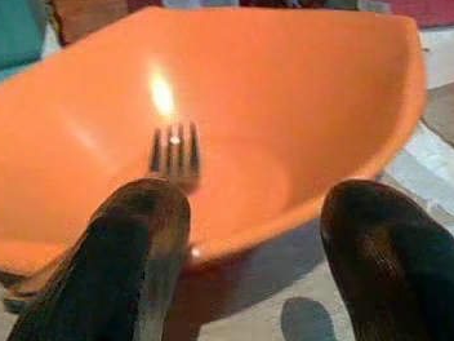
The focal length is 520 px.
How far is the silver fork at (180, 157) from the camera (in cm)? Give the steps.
Real size ≈ 2.3 cm
Endpoints: (151, 157), (199, 157)
Size in the image = 199 − 151 = 48 px
Distance = focal length × real size / size in the image = 520 × 2.3 / 48 = 24.9 cm
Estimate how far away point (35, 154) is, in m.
0.230
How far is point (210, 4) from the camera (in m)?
0.442
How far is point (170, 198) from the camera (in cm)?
10.0
